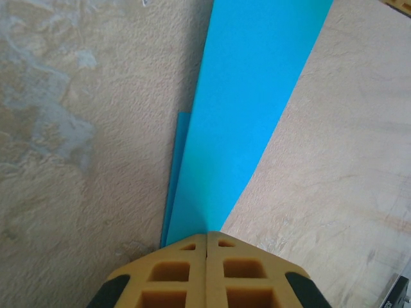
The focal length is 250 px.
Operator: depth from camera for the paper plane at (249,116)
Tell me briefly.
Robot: Seen from the camera, the paper plane at (249,116) lies at a depth of 9.4 cm.
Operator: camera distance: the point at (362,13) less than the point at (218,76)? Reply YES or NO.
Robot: NO
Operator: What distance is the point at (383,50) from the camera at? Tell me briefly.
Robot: In camera coordinates, the point at (383,50) has a depth of 17.3 cm.
